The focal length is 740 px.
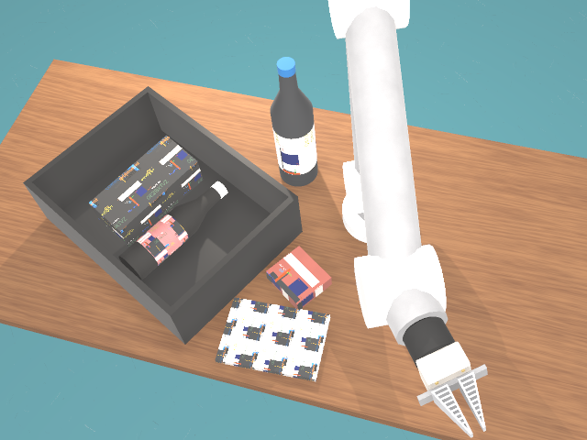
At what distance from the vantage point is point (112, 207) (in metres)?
1.291

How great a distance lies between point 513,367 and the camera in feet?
3.989

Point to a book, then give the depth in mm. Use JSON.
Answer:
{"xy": [273, 339], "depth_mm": 1264}

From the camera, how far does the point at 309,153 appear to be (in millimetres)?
1367

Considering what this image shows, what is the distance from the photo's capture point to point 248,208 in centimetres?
141.9

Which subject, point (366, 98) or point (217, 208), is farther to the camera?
point (217, 208)

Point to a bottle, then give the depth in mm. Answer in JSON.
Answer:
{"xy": [170, 233], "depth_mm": 1337}

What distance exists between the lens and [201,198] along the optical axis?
1384mm

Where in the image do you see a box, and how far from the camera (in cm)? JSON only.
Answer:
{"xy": [298, 278], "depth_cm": 130.4}

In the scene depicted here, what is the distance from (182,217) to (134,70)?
1.310 metres

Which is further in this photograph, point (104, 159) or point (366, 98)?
point (104, 159)

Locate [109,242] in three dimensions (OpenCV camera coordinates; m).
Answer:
(-0.347, 0.042, 1.403)

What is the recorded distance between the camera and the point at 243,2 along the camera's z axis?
8.690 feet

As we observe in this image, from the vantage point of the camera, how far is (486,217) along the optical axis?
1.371 metres

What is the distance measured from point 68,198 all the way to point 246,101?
415 mm

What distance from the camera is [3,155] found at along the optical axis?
60.56 inches

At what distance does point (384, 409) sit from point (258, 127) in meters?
0.638

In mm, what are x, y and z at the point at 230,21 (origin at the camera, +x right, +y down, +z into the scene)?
(-221, -699, 2602)

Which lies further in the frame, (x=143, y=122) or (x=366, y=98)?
(x=143, y=122)

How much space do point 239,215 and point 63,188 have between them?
33.9 cm
